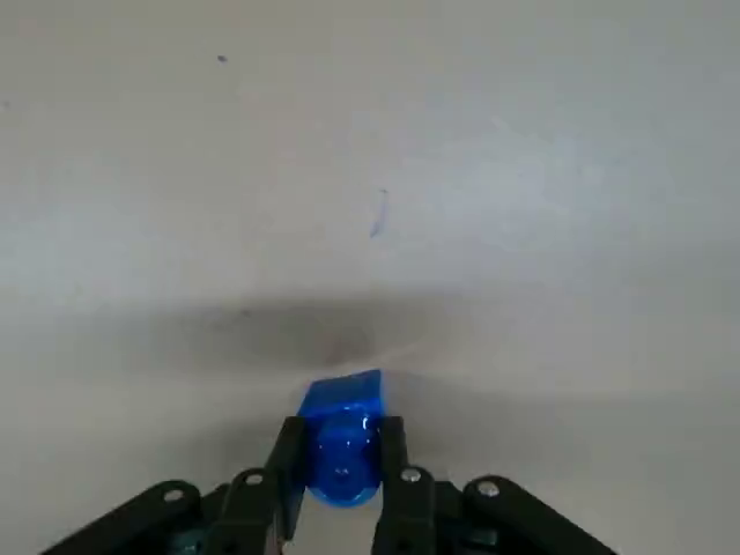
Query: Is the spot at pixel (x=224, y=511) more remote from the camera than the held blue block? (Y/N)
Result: N
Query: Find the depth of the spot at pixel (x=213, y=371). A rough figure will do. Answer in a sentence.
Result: The spot at pixel (x=213, y=371) is at a depth of 20 cm.
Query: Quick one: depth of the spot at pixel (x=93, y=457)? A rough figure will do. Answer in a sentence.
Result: The distance from the camera to the spot at pixel (x=93, y=457) is 21 cm.
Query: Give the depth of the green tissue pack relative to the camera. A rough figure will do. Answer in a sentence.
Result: This image doesn't seem to have a green tissue pack in it.
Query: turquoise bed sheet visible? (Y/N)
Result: N
